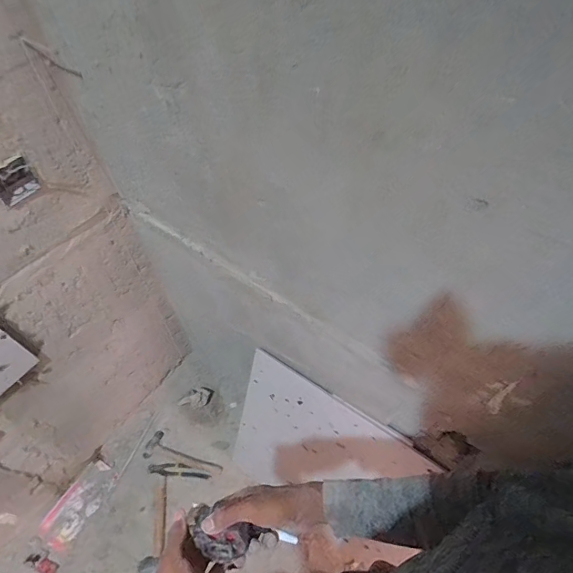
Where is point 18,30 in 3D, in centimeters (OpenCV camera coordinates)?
(-40.9, -39.1, 61.4)

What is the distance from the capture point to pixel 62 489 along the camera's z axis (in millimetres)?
1364

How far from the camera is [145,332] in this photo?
1342 millimetres

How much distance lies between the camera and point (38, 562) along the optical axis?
4.189ft

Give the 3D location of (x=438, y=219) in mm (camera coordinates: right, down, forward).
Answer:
(170, -75, 452)

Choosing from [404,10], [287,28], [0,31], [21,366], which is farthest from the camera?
[21,366]

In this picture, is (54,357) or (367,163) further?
(54,357)

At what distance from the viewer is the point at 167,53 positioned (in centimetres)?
51.2

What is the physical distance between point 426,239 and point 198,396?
3.995 feet

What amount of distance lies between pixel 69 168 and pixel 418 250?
699 mm

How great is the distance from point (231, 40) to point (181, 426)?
1.38 m

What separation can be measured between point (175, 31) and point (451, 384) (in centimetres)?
63.8

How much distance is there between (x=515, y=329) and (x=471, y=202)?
0.19 meters

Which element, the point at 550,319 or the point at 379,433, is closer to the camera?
the point at 550,319

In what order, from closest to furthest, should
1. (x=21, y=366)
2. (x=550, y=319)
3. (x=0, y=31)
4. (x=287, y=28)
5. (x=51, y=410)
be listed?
(x=287, y=28) → (x=550, y=319) → (x=0, y=31) → (x=21, y=366) → (x=51, y=410)

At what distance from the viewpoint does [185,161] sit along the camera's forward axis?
67.3 centimetres

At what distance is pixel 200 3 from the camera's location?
1.408ft

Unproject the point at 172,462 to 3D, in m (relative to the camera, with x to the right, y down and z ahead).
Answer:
(-0.413, 0.637, 1.454)

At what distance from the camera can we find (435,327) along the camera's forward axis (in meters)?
0.58

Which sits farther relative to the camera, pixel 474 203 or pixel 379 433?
pixel 379 433

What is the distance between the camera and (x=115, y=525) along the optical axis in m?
1.35

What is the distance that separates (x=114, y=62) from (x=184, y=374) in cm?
123.4

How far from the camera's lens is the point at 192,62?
497mm
